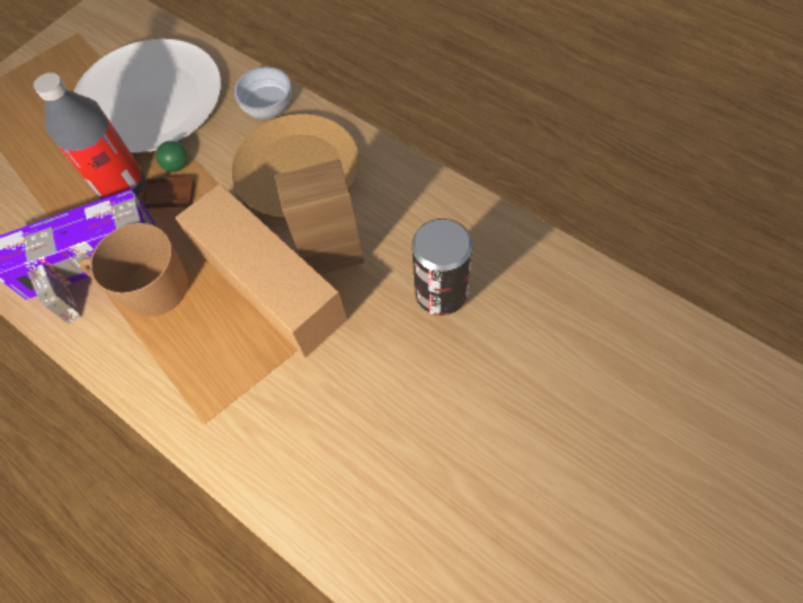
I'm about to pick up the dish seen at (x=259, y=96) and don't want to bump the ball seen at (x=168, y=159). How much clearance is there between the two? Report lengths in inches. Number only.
4.0
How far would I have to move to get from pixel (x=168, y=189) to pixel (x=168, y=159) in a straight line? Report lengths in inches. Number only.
1.7
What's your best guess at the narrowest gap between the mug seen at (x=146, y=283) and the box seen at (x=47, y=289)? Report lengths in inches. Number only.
1.4
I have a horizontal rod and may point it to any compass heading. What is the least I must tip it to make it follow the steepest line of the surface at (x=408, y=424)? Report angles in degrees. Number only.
0
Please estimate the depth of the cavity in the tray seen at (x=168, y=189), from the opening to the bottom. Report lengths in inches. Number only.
0.3
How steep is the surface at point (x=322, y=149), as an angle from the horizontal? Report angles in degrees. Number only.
1
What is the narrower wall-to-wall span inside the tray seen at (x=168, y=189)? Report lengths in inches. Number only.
1.5
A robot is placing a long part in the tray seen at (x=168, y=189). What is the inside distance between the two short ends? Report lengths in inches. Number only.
2.5
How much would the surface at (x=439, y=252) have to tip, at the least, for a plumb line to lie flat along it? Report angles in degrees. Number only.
90
